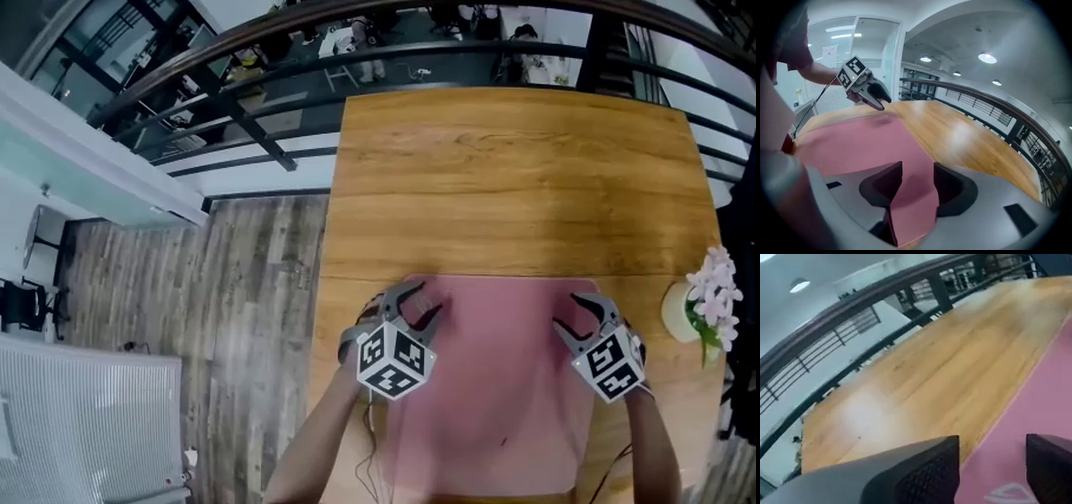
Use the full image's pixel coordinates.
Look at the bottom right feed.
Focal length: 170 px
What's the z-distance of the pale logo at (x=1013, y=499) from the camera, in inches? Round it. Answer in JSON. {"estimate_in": 4}
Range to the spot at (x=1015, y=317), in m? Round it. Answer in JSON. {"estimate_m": 0.34}
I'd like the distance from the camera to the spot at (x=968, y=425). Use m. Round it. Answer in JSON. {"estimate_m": 0.20}
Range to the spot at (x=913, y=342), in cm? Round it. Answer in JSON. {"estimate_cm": 53}
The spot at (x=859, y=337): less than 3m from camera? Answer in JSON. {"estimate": false}
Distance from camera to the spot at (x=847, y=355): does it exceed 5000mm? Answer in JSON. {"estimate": true}
